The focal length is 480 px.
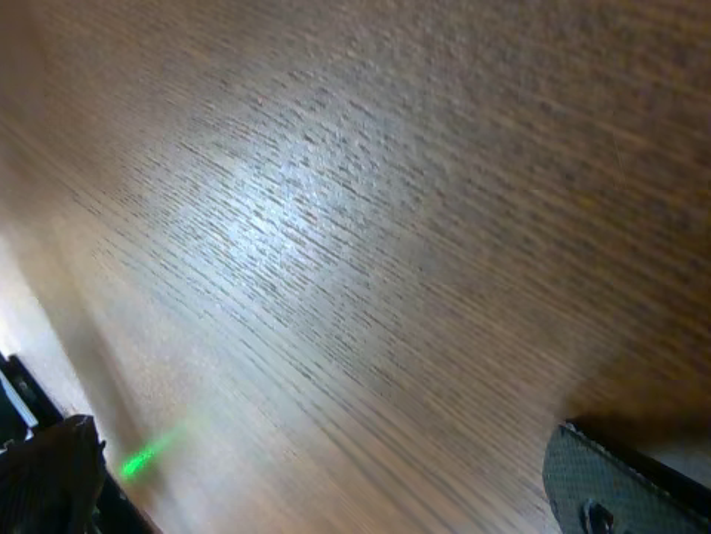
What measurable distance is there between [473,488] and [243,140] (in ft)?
0.36

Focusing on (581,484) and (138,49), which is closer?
(581,484)

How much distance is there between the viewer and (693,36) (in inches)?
2.55

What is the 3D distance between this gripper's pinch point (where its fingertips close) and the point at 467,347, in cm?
3.7

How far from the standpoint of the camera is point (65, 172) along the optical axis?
214 millimetres

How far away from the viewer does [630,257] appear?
0.262ft

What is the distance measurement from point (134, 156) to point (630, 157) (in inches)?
6.12

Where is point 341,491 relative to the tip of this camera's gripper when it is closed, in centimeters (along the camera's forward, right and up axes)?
(7.2, 0.1, -4.3)

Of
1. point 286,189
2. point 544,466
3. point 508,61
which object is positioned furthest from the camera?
point 286,189

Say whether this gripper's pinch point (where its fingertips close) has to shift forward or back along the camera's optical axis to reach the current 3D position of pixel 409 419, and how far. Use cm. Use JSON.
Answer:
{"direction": "forward", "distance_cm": 3.4}

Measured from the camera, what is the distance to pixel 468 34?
82mm

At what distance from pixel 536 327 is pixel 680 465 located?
33mm

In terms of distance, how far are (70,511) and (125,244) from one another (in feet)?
0.46

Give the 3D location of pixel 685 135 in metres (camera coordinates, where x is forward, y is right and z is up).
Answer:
(0.069, 0.046, 0.018)

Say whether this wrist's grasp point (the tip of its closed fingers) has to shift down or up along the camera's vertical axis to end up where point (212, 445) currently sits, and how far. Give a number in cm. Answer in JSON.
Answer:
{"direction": "down", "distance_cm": 5.1}

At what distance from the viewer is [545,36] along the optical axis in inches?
2.96

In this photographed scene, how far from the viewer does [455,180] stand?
0.308 feet

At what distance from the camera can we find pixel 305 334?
14.4 centimetres

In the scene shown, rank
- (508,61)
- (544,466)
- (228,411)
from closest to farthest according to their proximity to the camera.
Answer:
1. (508,61)
2. (544,466)
3. (228,411)

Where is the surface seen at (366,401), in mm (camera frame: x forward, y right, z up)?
(137, 3, -38)

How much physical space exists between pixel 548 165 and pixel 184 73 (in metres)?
0.10

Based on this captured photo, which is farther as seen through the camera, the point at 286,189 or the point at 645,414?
the point at 286,189

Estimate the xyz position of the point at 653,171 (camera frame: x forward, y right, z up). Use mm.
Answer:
(73, 44, 14)

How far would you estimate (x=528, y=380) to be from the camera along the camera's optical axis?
101 millimetres

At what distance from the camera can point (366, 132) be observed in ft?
0.34

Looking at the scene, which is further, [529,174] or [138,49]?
[138,49]

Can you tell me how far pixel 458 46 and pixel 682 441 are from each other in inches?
3.08
